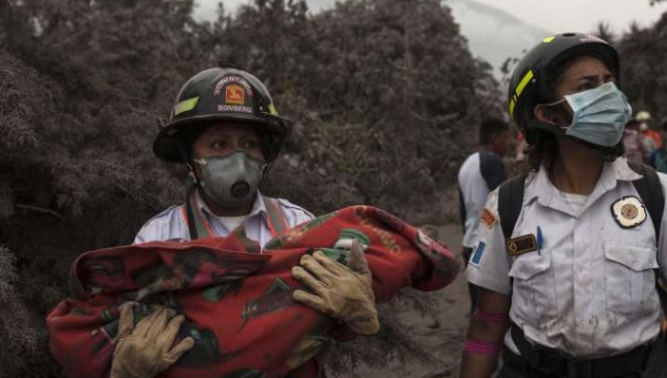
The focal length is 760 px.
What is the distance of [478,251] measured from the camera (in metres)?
2.54

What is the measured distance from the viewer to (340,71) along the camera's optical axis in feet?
43.1

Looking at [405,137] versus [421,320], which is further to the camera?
[405,137]

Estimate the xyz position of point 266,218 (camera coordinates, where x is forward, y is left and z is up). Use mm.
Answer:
(2389, 209, -93)

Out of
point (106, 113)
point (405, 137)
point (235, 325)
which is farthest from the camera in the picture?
point (405, 137)

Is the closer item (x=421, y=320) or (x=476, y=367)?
(x=476, y=367)

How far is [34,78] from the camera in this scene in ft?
12.3

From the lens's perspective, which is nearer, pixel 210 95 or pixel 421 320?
pixel 210 95

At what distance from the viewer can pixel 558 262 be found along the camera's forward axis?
2.25 m

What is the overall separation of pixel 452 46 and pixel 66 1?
12.5m

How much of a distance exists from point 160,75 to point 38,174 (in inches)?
88.1

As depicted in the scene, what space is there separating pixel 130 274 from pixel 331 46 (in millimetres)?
14813

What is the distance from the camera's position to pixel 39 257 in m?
3.73

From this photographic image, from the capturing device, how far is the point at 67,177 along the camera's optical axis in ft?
11.4

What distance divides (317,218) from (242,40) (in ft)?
32.9

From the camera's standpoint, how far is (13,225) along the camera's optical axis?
12.5 ft

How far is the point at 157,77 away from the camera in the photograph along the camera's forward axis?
231 inches

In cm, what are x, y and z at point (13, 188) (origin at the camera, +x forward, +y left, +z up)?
(369, 153, 0)

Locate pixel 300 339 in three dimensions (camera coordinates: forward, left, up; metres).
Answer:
(2.00, 0.09, -0.39)

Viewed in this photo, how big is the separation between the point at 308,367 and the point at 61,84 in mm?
2761

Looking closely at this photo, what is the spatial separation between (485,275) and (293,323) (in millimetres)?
790

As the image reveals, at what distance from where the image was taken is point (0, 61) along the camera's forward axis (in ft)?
11.8

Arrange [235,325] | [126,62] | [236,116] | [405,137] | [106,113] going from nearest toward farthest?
[235,325] < [236,116] < [106,113] < [126,62] < [405,137]
